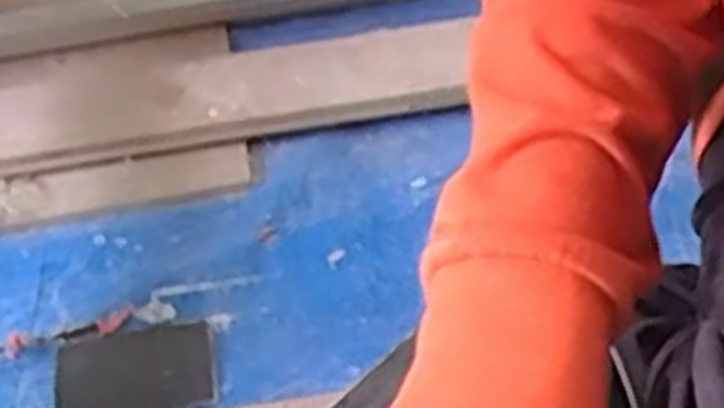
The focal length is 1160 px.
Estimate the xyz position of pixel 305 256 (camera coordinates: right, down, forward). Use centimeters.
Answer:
(-3.8, 3.6, 79.4)

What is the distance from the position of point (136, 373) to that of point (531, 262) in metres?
0.459

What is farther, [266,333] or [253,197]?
[253,197]

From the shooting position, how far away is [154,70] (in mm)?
915

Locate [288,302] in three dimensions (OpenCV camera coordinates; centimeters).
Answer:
(-4.8, 6.4, 76.6)

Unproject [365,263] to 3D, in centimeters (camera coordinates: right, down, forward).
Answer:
(0.3, 4.0, 78.0)

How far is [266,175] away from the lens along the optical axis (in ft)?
2.786

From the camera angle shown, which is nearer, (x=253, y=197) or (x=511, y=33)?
(x=511, y=33)

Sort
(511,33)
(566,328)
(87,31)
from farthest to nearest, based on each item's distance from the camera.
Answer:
1. (87,31)
2. (511,33)
3. (566,328)

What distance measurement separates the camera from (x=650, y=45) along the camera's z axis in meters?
0.368

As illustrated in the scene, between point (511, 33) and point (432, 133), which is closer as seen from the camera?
point (511, 33)

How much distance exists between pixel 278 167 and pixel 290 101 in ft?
0.162

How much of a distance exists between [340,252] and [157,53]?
0.832 ft

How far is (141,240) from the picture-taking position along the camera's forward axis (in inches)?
32.08

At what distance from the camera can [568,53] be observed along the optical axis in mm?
357

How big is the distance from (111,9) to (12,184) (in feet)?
0.526

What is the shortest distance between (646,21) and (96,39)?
65.1 cm

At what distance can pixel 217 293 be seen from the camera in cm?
77.5

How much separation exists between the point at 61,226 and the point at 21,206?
0.105 ft

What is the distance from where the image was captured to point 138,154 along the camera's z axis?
0.864m

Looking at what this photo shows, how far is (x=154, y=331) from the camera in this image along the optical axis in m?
0.755

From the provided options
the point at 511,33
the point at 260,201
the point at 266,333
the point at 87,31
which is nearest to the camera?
the point at 511,33

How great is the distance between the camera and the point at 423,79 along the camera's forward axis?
0.862 metres
